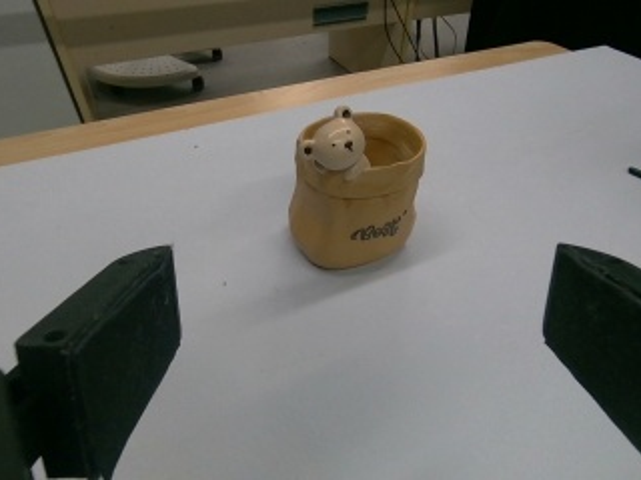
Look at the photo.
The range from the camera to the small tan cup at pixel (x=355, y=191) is 24.4 centimetres.
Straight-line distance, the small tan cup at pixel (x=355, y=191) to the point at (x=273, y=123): 22.2 centimetres.
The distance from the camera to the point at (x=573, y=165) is 39.0 centimetres.
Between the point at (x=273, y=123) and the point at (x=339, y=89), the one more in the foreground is the point at (x=273, y=123).
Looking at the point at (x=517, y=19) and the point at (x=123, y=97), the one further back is the point at (x=123, y=97).
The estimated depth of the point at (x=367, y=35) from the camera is 183.2 centimetres.
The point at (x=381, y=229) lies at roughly 26.7 centimetres from the camera.
